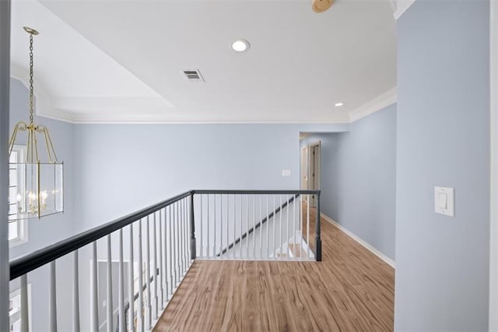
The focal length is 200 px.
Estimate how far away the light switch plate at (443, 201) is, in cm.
82.4
